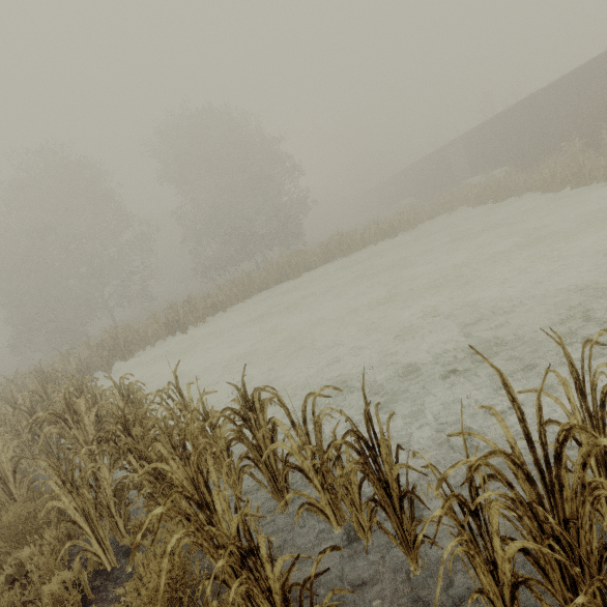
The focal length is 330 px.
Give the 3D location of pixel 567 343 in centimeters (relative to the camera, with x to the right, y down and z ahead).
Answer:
(422, 63, 526)

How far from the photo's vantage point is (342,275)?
67.0 ft

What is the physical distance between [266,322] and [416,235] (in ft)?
44.2

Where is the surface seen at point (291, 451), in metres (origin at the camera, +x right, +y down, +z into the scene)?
(-0.11, 1.45, 3.31)

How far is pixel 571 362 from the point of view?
7.52 feet

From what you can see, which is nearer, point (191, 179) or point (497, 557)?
point (497, 557)

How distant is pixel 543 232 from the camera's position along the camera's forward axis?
12.5 m

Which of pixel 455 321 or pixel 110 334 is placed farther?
pixel 110 334

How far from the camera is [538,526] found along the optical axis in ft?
6.03

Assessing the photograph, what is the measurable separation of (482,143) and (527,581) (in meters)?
30.9

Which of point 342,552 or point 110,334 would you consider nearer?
point 342,552

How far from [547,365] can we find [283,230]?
31.0 m

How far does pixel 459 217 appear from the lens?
23.8 meters

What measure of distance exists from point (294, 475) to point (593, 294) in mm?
6617

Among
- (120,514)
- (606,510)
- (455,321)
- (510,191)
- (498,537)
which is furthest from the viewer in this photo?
(510,191)

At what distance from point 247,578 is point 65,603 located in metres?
2.96

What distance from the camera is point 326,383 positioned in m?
7.08

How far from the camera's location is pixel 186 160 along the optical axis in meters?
32.2

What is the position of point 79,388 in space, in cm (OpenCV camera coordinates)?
(-526, 200, 791)

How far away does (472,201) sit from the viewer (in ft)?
76.3

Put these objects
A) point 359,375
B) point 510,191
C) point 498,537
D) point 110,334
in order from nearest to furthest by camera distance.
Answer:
point 498,537
point 359,375
point 110,334
point 510,191
